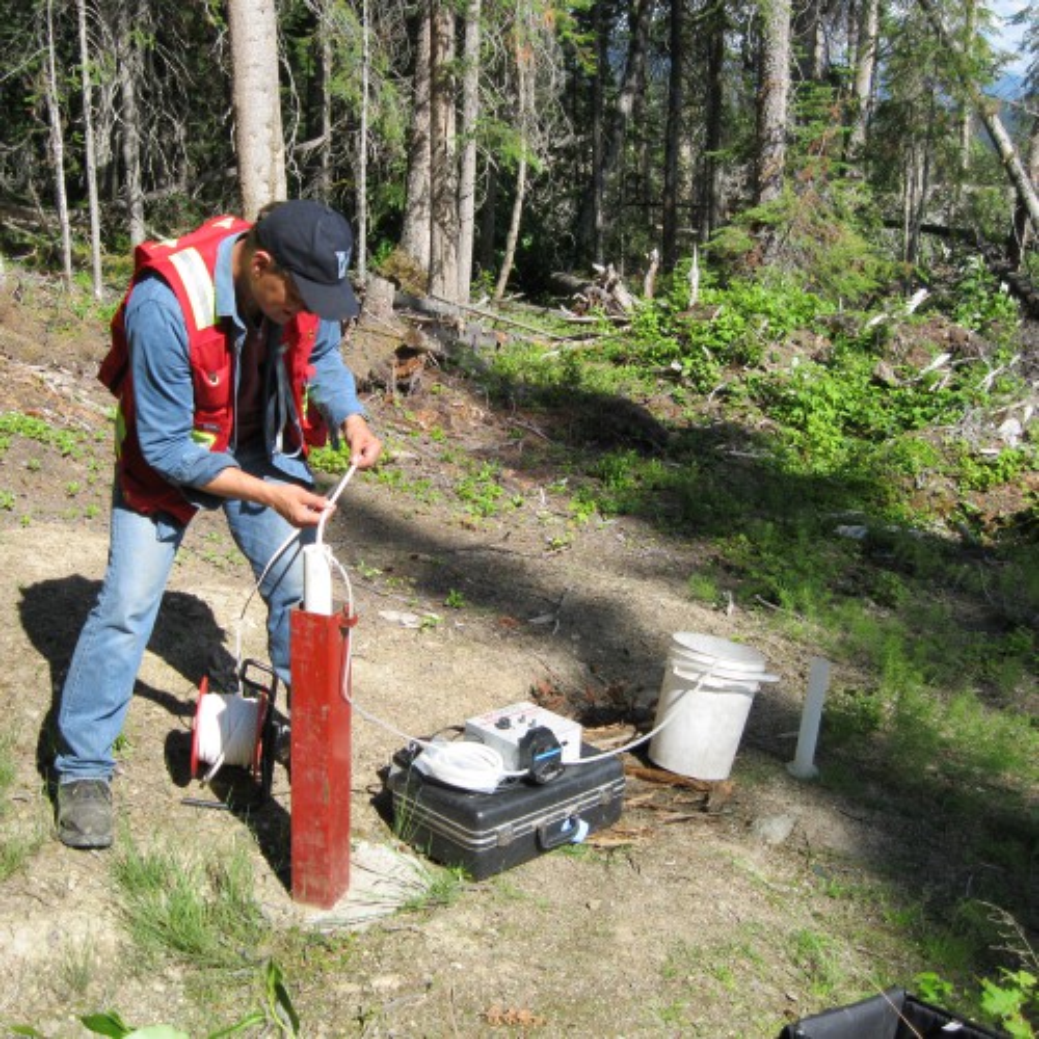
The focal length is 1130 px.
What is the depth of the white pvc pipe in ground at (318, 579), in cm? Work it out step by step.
Endpoints: (318, 542), (318, 614)
Physical size ≈ 20.7 cm
Apparent size = 614 - 542 = 72 px
Depth = focal length × physical size / apparent size = 1130 × 20.7 / 72 = 324.9 cm
